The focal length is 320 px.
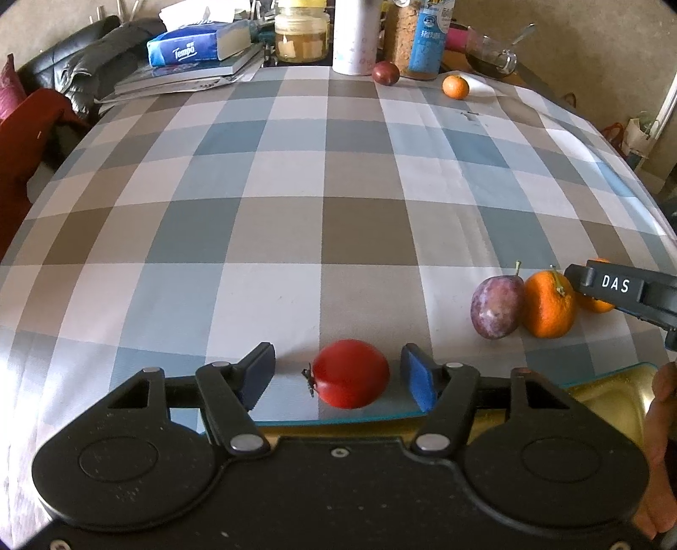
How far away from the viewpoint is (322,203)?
9.00 inches

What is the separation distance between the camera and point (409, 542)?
0.035 meters

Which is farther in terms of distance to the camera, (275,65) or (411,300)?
(275,65)

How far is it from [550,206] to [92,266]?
0.402 m

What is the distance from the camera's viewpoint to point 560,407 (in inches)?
2.56

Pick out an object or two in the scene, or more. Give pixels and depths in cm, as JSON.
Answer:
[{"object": "blue tissue pack", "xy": [190, 44], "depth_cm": 35.3}, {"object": "stemmed orange", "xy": [548, 305], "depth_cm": 15.6}, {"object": "yellow-lidded jar", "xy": [301, 31], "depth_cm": 36.2}, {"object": "dark plum", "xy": [385, 72], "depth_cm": 34.7}, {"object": "larger plum", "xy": [497, 306], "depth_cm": 15.5}, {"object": "gold tray", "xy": [600, 391], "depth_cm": 14.3}]

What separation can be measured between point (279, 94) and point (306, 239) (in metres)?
0.242

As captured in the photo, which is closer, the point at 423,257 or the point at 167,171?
the point at 423,257

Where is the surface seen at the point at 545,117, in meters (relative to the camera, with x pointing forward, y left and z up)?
(0.362, -0.310, 0.242)

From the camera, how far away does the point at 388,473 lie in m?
0.052

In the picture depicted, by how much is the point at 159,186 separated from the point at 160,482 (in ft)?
0.849

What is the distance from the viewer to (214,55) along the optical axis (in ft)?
1.203

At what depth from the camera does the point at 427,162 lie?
268 millimetres

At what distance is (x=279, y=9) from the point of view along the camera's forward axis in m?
0.346

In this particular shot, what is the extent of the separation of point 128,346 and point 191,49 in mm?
463

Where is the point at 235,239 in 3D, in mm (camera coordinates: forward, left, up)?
(206, 72, 25)

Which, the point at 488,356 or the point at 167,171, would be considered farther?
the point at 167,171

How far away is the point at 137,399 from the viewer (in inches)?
2.94
